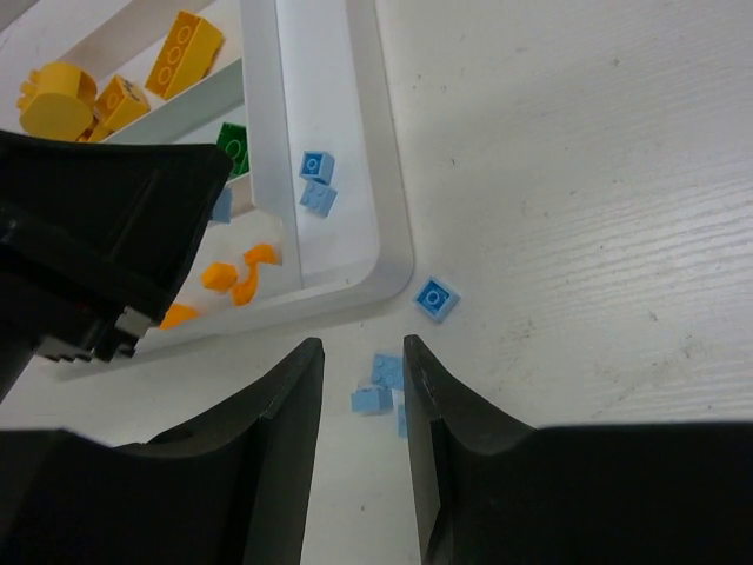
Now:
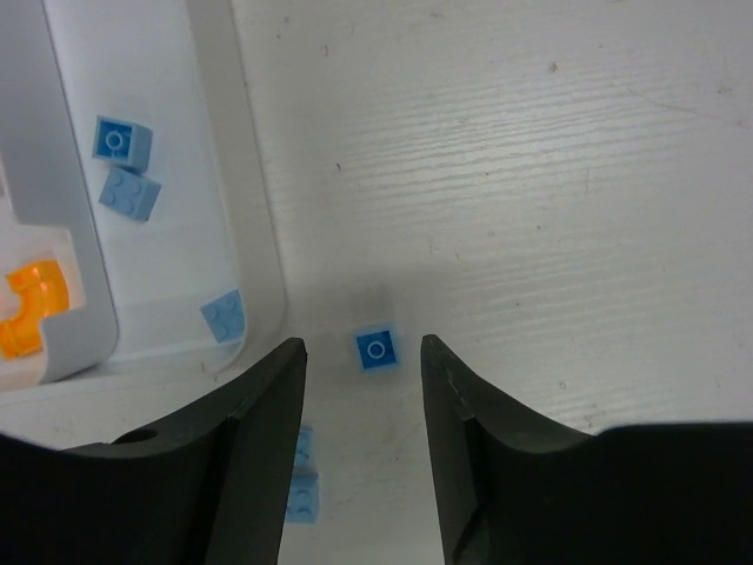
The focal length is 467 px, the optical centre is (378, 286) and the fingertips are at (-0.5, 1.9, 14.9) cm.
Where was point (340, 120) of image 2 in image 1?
[454, 130]
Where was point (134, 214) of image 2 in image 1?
[318, 208]
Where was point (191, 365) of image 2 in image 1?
[339, 279]
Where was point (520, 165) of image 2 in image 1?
[593, 136]
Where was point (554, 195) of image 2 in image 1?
[627, 154]
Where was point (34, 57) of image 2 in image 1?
[276, 123]
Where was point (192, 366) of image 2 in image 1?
[340, 280]
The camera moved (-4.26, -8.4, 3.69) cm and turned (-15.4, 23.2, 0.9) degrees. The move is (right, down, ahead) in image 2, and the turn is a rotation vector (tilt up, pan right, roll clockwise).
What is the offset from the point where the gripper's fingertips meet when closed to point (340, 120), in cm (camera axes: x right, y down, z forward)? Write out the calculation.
Match in image 1: (454, 130)
Lens distortion: small
With the camera's turn undone = (454, 130) rotated by (15.4, -23.2, -0.9) degrees = (254, -34)
Parallax in y = -34 - 120 = -154 px
Pixels from centre = -34 - 286 = -320 px
Depth = (focal length * move down - pixels from centre * move ahead) / parallax = (467 * (-8.4) - (-320) * 3.69) / (-154) = (-3922.8 - (-1180.8)) / (-154) = -2742 / (-154) = 17.8 cm
Right of the camera = (x - centre x) * depth / focal length = (340 - 378) * 17.8 / 467 = -1.4 cm
Down from the camera = (y - centre y) * depth / focal length = (120 - 286) * 17.8 / 467 = -6.3 cm
Offset = (right, down, depth) - fingertips = (-1.4, -6.3, 17.8) - (-0.5, 1.9, 14.9) = (-0.9, -8.2, 2.9) cm
Would the fingertips close on that exact spot? no
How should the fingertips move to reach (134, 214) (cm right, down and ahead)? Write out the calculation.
Match in image 1: (318, 208)
Lens distortion: small
With the camera's turn undone = (318, 208) rotated by (15.4, -23.2, -0.9) degrees = (81, 45)
Parallax in y = 45 - 214 = -169 px
Pixels from centre = 45 - 286 = -241 px
Depth = (focal length * move down - pixels from centre * move ahead) / parallax = (467 * (-8.4) - (-241) * 3.69) / (-169) = (-3922.8 - (-889.29)) / (-169) = -3033.51 / (-169) = 17.9 cm
Right of the camera: about -9.5 cm
Down from the camera: about -2.8 cm
Offset = (right, down, depth) - fingertips = (-9.5, -2.8, 17.9) - (-0.5, 1.9, 14.9) = (-9.0, -4.7, 3.0) cm
Would the fingertips close on that exact spot? no
